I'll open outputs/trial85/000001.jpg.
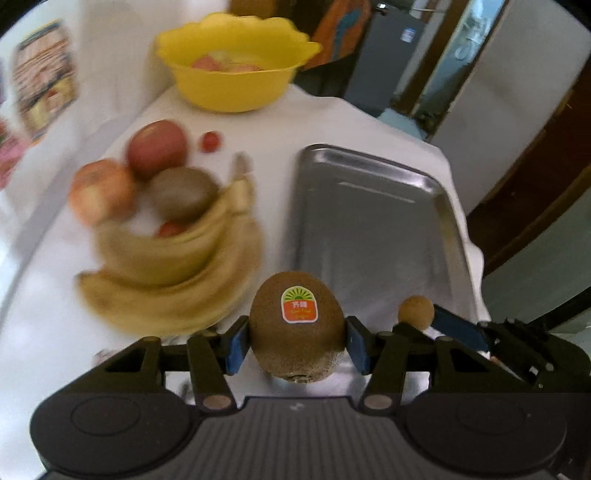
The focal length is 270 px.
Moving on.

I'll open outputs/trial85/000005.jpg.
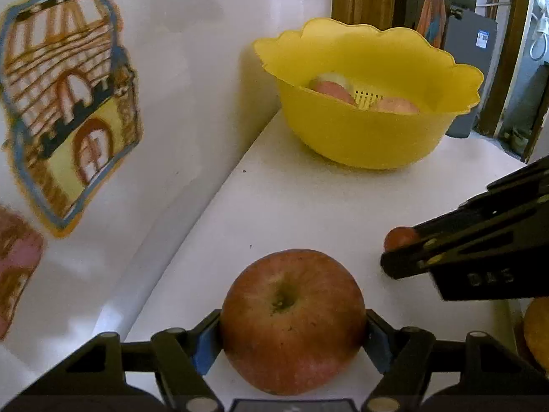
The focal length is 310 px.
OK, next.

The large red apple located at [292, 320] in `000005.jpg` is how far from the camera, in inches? 4.6 inches
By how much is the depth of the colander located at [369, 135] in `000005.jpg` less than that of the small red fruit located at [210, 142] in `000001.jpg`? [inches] 2.1 inches
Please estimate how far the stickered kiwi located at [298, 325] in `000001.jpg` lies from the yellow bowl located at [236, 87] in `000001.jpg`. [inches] 11.0 inches
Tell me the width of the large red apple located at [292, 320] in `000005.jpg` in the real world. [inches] 2.5 inches
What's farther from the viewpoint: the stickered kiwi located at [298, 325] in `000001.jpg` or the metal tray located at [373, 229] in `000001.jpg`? the metal tray
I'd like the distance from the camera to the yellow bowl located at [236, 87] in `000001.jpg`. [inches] 10.6 inches
